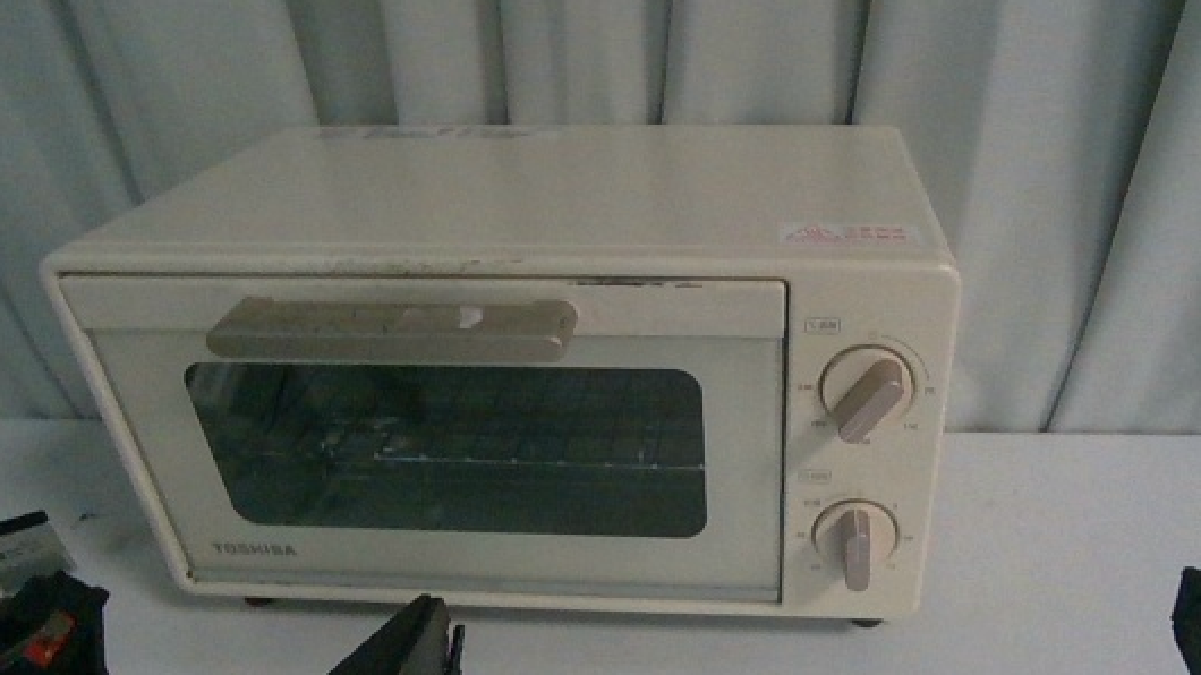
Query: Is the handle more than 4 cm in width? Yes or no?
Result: No.
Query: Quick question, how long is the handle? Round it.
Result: 14 cm.
